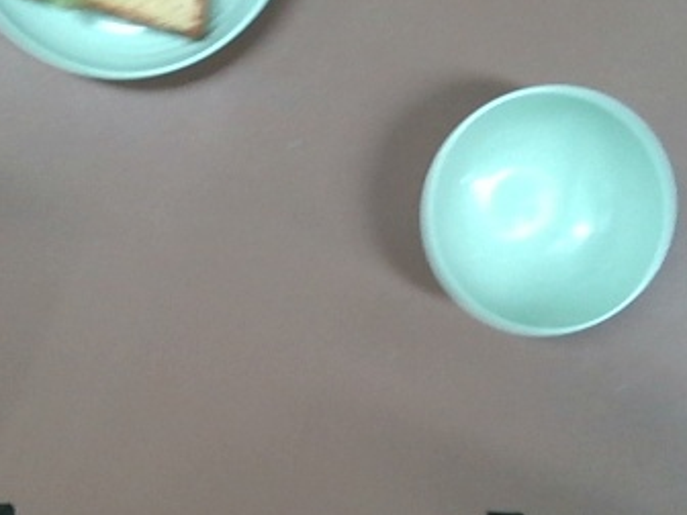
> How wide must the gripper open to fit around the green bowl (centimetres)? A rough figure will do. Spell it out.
fourteen centimetres
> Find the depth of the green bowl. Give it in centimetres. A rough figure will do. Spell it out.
forty-seven centimetres
